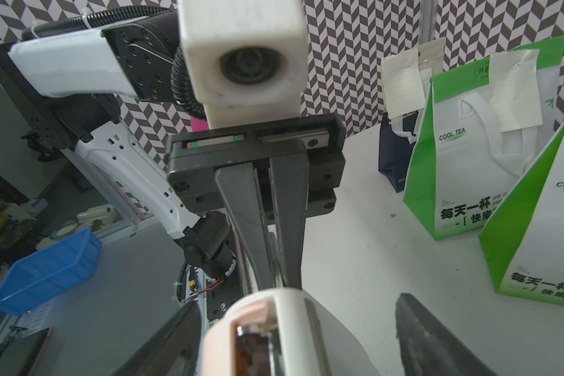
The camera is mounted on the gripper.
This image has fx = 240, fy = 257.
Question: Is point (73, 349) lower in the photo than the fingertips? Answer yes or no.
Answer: Yes.

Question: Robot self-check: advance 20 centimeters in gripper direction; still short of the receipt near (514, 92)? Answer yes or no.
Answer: yes

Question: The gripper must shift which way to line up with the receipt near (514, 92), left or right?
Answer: It's right for the receipt near (514, 92).

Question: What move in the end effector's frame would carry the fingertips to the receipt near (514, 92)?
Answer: Go 31.6 centimeters to the right, 3.6 centimeters up and 28.3 centimeters forward.

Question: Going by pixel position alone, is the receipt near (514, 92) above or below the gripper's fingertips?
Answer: In the image, the receipt near (514, 92) is above the gripper's fingertips.

